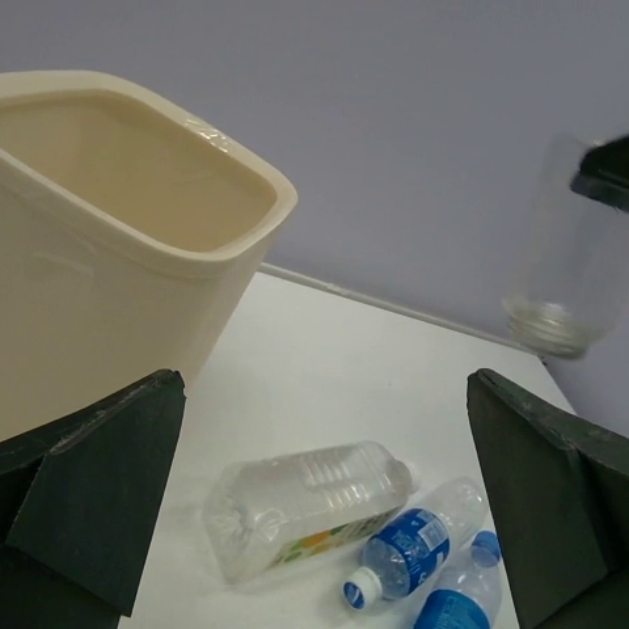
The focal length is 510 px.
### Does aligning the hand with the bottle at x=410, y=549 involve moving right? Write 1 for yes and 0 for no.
1

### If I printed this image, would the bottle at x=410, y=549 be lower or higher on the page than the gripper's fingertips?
lower

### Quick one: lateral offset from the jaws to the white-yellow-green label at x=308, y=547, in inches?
left by 1.0 inches

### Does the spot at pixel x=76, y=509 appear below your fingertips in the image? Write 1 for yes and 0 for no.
1

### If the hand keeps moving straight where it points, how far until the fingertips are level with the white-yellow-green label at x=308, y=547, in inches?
1.8 inches

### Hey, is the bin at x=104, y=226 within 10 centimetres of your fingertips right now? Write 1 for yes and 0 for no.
0

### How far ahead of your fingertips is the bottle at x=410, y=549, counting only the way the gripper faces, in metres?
0.052 metres

